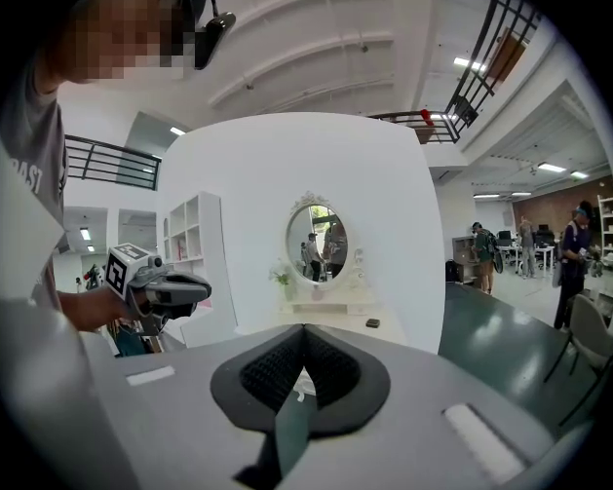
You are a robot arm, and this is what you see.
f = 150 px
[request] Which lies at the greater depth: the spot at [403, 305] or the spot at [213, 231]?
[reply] The spot at [213, 231] sits farther back.
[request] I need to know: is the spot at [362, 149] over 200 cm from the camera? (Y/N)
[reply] N
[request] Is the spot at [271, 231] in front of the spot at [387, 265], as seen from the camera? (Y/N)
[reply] N
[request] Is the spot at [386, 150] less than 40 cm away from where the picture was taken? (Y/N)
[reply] N
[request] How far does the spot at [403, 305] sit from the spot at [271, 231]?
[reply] Straight line: 118.5 cm.
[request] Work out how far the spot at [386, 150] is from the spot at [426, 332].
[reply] That's roughly 143.0 cm.
